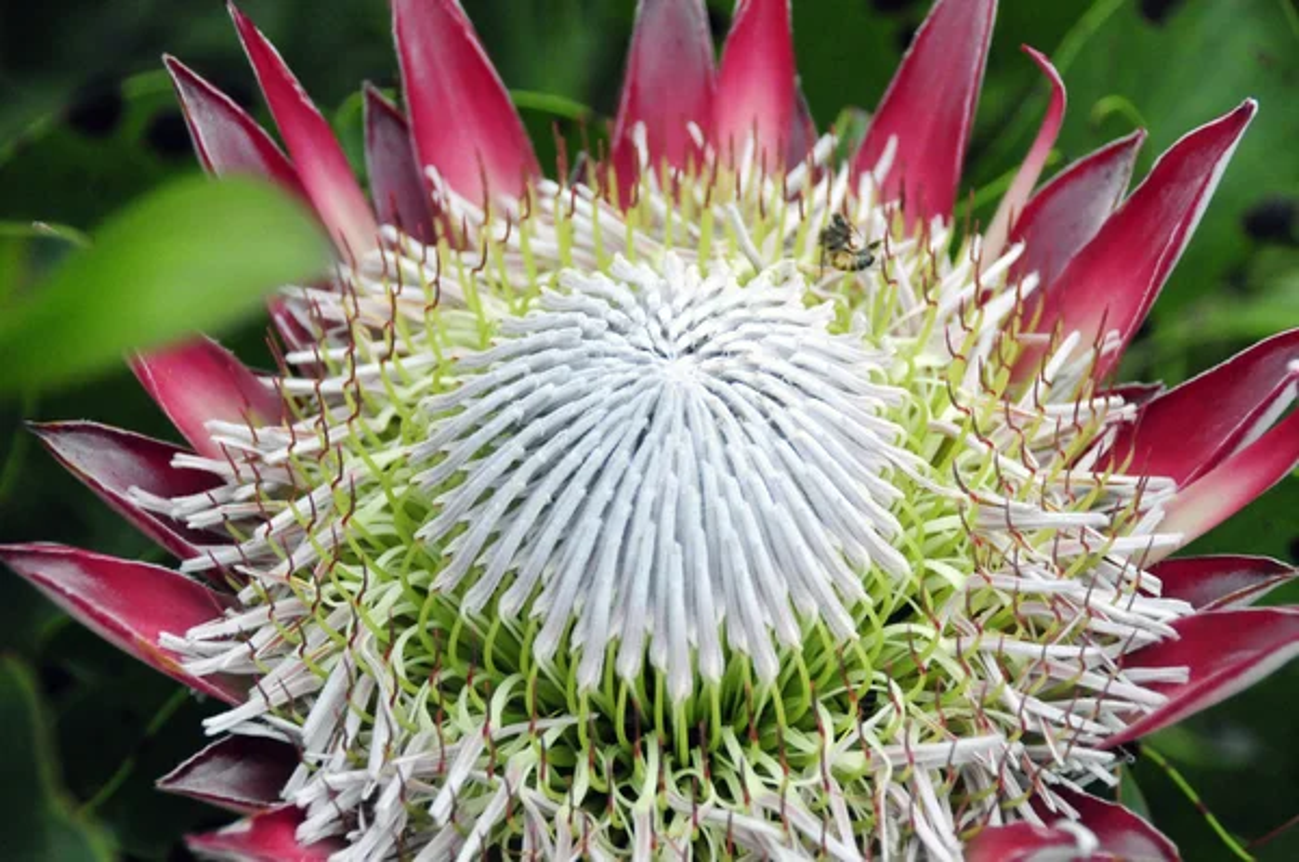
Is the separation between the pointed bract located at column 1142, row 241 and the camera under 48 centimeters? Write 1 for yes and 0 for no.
1
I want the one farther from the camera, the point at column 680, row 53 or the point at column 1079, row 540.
The point at column 680, row 53.
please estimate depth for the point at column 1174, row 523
33.9 centimeters.
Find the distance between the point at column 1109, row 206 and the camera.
36.9 centimeters.
